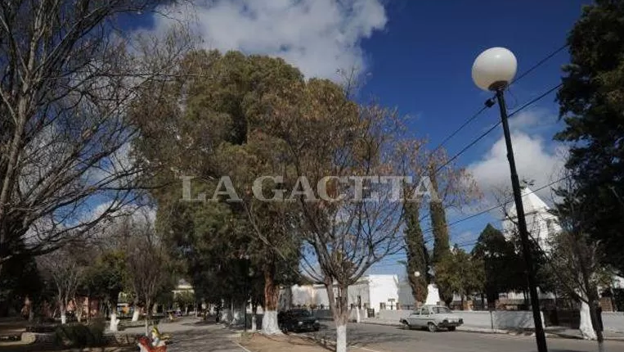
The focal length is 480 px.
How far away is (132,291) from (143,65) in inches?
1238

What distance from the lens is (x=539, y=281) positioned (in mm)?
31912

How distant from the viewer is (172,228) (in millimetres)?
27710

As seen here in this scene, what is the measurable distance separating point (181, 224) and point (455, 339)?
15.6 m

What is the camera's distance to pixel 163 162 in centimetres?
1006

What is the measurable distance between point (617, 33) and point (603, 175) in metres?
6.47

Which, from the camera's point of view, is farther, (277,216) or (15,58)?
(277,216)

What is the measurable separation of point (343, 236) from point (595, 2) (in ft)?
58.3

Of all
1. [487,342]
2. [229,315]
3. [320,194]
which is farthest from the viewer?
[229,315]

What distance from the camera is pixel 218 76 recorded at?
19.8 meters

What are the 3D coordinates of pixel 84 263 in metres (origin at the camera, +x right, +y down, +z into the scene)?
(-20.56, 7.88, 42.77)

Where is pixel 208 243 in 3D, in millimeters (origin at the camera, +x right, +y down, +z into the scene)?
(-5300, 3448, 24170)

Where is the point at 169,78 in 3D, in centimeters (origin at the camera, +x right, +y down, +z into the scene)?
(-271, -186, 913)

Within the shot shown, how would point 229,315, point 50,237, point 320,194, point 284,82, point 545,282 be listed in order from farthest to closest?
point 229,315 → point 545,282 → point 284,82 → point 320,194 → point 50,237

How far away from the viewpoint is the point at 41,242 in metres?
10.5

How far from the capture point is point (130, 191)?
9781mm

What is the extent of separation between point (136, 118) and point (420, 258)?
115ft

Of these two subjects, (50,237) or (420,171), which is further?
(420,171)

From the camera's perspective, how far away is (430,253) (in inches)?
1726

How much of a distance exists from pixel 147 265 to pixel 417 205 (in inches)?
705

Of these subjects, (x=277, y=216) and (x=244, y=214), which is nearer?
(x=277, y=216)

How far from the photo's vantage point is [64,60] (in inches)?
310

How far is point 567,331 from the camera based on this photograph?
23372 millimetres
